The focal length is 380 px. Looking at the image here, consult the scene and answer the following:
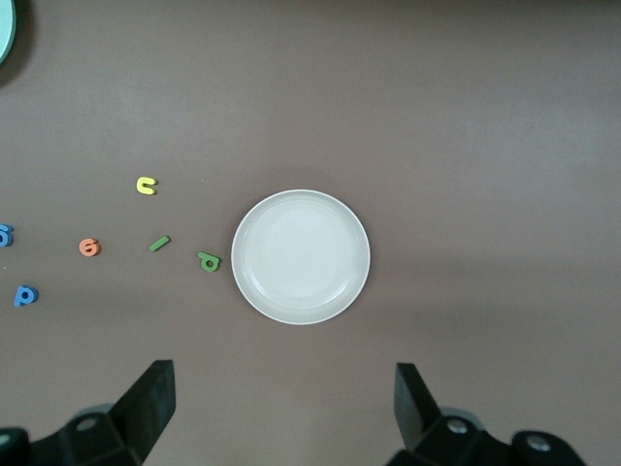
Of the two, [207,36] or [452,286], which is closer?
[207,36]

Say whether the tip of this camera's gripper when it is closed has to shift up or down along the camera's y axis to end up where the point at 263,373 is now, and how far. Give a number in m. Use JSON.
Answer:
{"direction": "down", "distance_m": 0.159}

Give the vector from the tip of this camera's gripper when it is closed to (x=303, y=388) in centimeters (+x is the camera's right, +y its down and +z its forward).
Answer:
(-0.5, 18.5, 43.1)

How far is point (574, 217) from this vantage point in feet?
1.835

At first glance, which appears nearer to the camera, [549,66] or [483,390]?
[549,66]

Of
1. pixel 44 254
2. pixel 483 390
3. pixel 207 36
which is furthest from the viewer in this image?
pixel 483 390

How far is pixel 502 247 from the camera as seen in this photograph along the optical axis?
0.565 metres

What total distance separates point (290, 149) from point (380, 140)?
0.426ft

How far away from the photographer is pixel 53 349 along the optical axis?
58.0 cm

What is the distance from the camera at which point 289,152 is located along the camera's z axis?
1.770 feet

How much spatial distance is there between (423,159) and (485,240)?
15.5cm

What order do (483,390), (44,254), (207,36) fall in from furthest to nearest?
1. (483,390)
2. (44,254)
3. (207,36)

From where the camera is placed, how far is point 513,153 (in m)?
0.543

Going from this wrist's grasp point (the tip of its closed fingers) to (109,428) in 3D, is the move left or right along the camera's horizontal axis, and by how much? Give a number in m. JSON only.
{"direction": "left", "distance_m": 0.048}

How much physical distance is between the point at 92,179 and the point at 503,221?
1.993ft

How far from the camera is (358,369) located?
59.1 cm

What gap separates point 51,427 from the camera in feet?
1.967

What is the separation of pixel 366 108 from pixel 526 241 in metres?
0.313

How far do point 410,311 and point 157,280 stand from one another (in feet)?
1.275

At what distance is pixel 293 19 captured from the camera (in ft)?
1.679

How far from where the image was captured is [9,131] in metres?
0.530

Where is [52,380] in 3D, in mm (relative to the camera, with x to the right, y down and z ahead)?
(-411, 230, 588)

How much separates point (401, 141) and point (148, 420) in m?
0.492

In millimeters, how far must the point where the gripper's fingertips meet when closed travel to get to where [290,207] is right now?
393

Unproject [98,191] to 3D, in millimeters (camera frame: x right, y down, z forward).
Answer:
(-313, -62, 544)

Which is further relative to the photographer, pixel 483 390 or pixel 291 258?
pixel 483 390

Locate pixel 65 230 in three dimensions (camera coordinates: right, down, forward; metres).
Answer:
(-0.367, -0.006, 0.552)
